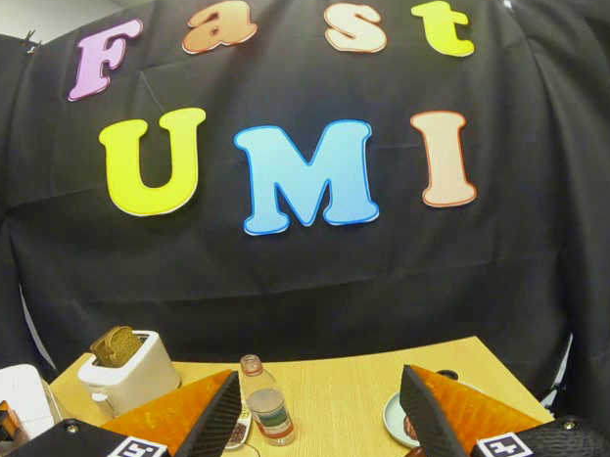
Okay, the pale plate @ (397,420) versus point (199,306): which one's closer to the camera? The pale plate @ (397,420)
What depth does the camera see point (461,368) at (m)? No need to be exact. 0.52 m
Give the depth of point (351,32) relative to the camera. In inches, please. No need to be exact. 29 in
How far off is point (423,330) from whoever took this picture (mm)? 755 mm
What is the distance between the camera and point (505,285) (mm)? 735 mm
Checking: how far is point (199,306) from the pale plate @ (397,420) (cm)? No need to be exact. 57 cm
